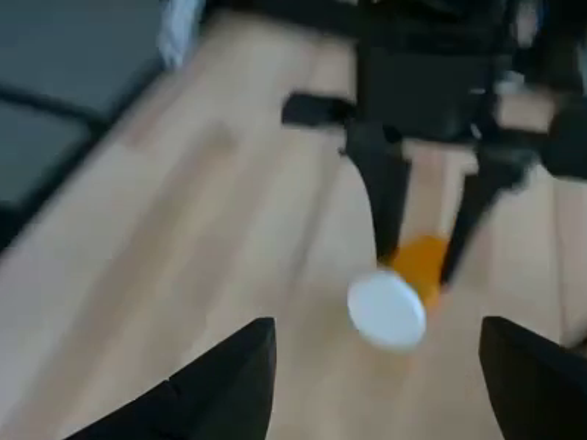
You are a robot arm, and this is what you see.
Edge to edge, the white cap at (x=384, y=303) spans 4.9cm.
